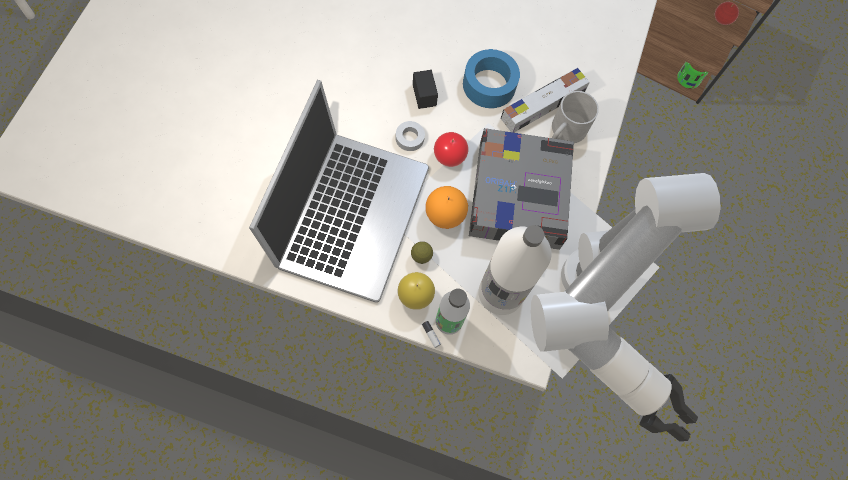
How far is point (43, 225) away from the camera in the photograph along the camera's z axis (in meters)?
2.165

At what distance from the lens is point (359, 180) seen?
142.3 cm

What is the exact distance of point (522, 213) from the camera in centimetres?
136.4

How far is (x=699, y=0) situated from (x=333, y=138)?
1.403 m

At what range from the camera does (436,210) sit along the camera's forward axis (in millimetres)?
1350

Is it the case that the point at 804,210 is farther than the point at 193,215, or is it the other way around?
the point at 804,210

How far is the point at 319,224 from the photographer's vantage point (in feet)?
4.538

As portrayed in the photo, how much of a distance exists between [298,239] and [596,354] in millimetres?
645

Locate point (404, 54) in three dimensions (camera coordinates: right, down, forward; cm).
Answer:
(-4.2, -40.2, 154.8)

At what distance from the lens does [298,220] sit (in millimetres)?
1381

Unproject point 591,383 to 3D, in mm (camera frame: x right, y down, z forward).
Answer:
(491, 421, 2095)

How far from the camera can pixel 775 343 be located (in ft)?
7.129

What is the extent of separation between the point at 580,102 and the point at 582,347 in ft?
2.239

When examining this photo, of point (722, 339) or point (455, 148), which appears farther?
point (722, 339)

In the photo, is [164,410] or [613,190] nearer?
[164,410]

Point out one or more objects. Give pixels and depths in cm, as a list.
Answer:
- bottle [514, 269]: 113.1 cm

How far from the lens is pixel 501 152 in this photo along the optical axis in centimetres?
140.8

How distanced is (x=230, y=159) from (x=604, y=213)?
1295mm
